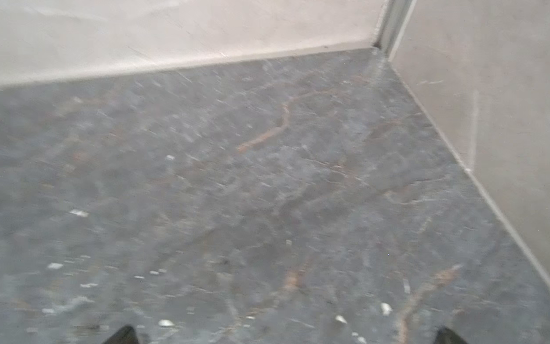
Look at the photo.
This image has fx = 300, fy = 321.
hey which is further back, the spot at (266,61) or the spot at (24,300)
the spot at (266,61)

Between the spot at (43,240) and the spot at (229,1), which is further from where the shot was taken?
the spot at (229,1)

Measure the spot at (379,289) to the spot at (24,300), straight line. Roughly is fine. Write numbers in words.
thirteen inches

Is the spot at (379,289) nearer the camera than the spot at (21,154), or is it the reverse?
the spot at (379,289)

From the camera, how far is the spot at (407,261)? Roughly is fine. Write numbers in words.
twelve inches

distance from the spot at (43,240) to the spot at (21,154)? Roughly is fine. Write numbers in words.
five inches

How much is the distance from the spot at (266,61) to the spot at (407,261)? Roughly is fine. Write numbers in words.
fourteen inches

